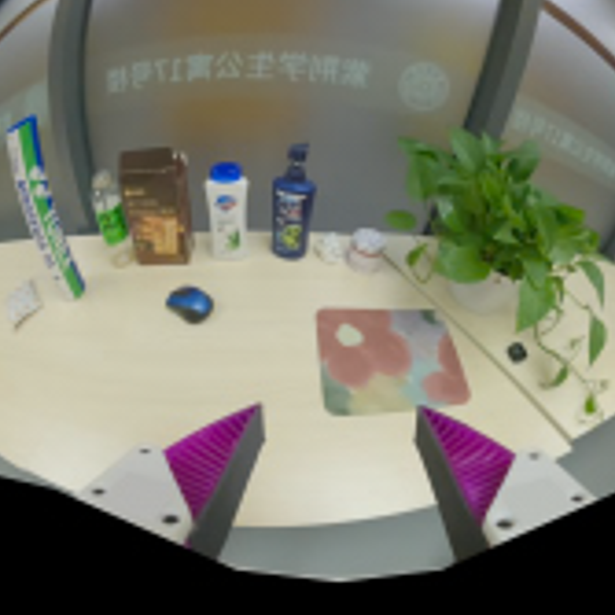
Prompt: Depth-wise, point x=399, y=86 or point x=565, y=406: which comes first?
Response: point x=565, y=406

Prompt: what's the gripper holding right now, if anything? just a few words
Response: nothing, it's empty

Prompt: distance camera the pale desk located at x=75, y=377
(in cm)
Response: ~44.0 cm

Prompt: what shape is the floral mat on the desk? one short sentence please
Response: it's roughly a square with rounded corners.

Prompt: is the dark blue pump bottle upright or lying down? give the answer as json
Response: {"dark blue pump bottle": "upright"}

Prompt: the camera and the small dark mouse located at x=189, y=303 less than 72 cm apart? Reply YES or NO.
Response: YES

